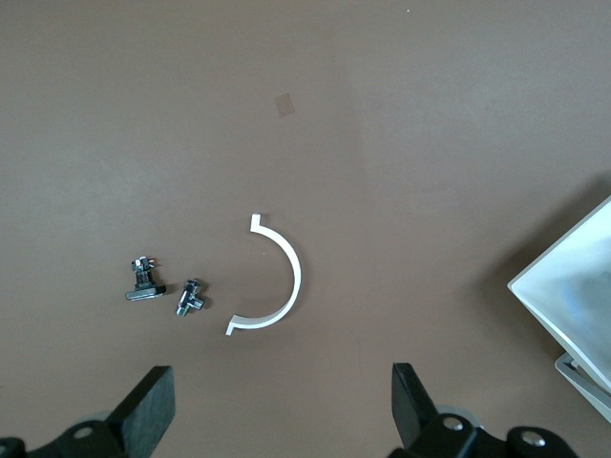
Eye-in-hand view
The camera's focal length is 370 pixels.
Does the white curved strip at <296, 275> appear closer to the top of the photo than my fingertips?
Yes
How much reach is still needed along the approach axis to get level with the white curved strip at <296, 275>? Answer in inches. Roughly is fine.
Roughly 16 in
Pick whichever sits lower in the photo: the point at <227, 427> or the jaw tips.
The point at <227, 427>
